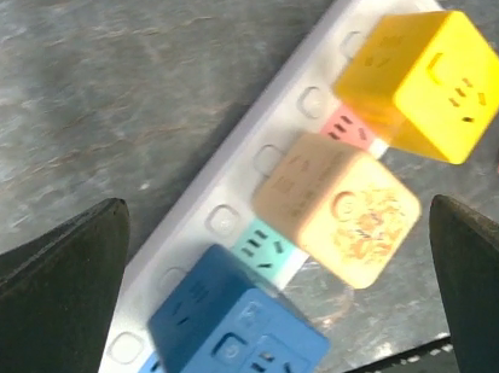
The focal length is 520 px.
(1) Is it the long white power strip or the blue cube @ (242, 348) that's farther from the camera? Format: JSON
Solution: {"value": "long white power strip"}
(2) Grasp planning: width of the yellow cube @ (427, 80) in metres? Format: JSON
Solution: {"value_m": 0.081}
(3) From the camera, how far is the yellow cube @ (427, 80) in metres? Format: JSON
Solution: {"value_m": 0.255}
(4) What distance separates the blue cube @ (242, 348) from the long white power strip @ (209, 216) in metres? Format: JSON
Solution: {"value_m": 0.075}
